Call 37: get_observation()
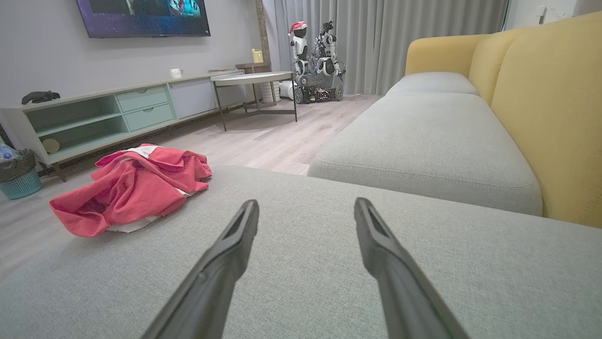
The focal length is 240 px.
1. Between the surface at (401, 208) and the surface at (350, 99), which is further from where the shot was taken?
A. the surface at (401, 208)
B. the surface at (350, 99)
B. the surface at (350, 99)
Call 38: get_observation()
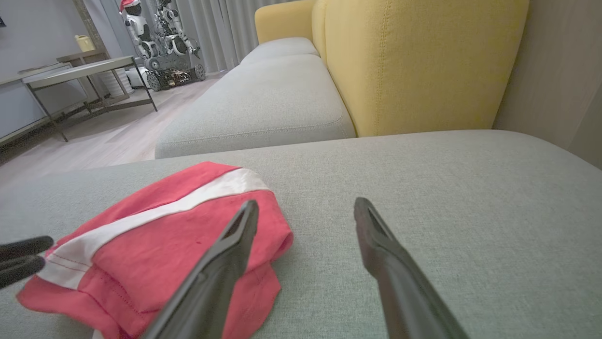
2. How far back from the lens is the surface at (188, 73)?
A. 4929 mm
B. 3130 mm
B. 3130 mm
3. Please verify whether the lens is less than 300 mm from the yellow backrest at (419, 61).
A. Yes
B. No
B. No
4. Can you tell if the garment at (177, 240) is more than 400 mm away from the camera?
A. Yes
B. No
B. No
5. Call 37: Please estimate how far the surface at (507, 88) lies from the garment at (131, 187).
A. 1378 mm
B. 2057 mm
A. 1378 mm
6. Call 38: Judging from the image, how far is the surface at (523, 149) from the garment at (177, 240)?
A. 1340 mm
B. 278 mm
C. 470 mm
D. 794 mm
C. 470 mm
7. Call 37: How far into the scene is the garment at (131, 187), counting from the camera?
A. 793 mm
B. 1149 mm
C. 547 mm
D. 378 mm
D. 378 mm
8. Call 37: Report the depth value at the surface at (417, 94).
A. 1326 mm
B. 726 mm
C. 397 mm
A. 1326 mm
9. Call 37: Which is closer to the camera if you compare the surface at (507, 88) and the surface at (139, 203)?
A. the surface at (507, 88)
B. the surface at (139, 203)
B. the surface at (139, 203)
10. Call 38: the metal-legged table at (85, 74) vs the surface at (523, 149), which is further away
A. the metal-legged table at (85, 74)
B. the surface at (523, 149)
A. the metal-legged table at (85, 74)
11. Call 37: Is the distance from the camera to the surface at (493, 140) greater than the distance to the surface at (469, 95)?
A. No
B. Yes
A. No
